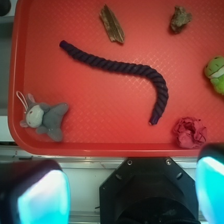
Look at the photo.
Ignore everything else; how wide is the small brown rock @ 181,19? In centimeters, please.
Roughly 2.6 cm
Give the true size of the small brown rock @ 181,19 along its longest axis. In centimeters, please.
Roughly 3.8 cm
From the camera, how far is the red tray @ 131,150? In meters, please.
Roughly 0.260 m
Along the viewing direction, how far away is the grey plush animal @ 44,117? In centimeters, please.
Roughly 25.5 cm
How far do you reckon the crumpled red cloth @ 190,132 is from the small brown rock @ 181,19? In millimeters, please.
Roughly 177 mm
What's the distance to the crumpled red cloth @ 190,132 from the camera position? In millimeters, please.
Roughly 263 mm
